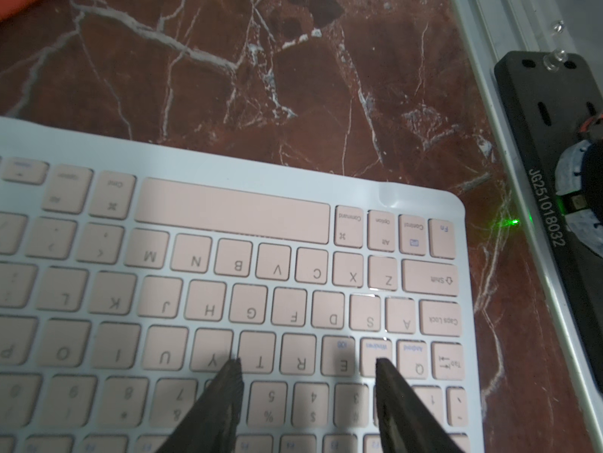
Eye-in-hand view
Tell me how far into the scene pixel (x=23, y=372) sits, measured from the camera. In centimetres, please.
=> The depth is 8.9 centimetres.
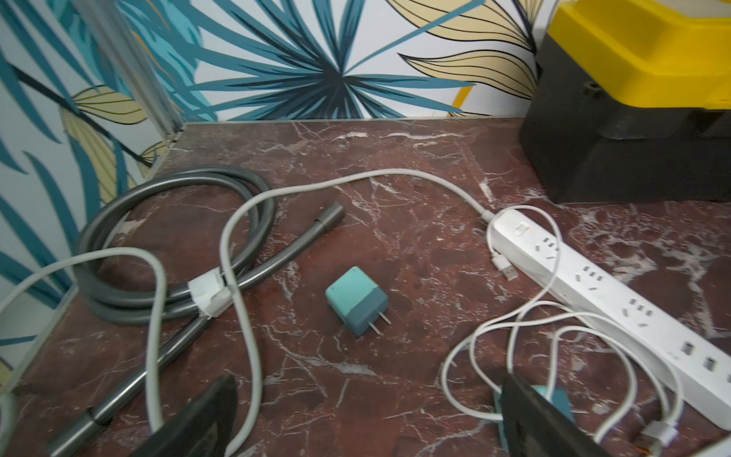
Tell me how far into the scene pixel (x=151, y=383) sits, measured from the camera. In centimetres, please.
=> The depth is 20.1 centimetres.
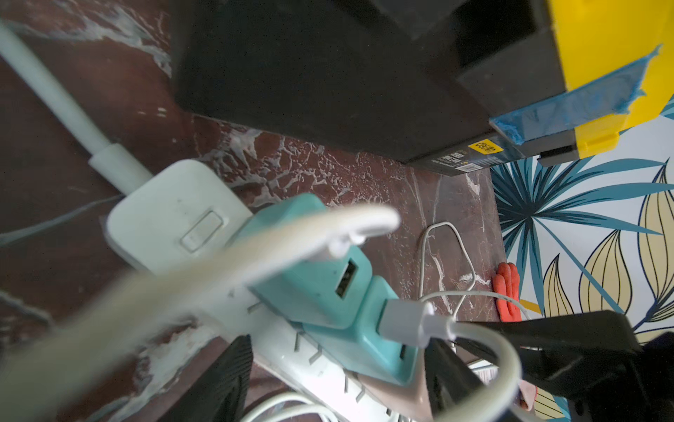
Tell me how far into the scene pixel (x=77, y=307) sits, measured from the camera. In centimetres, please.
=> The depth is 8.5 centimetres.
